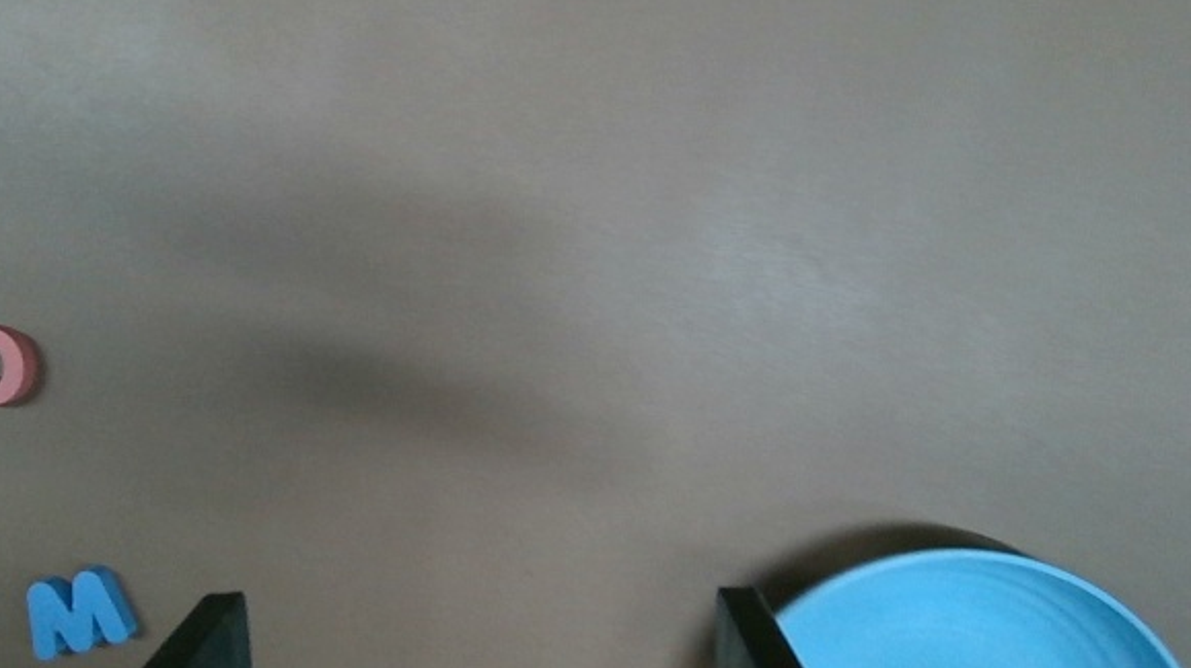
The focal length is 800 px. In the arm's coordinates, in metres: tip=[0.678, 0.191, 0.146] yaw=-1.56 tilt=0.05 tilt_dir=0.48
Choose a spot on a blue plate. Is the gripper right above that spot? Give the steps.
Blue plate: pixel (986, 658)
Where the gripper would land: (515, 435)
Offset right in the picture ≈ 0.188 m
Offset up in the picture ≈ -0.093 m
Picture right, in the arm's axes = (cos(yaw), sin(yaw)) = (cos(-1.56), sin(-1.56)) = (0.011, -1.000)
Picture up, in the arm's axes = (-sin(yaw), cos(yaw)) = (1.000, 0.011)
Move = offset right × picture right + offset up × picture up = 0.188 × (0.011, -1.000) + (-0.093) × (1.000, 0.011) = (-0.091, -0.189) m
New position = tip + move = (0.678, 0.191) + (-0.091, -0.189) = (0.587, 0.002) m
Length of the move = √((-0.091)² + (-0.189)²) = 0.210 m
Lined up (within 0.02 m)? 0.210 ≥ 0.02, so no
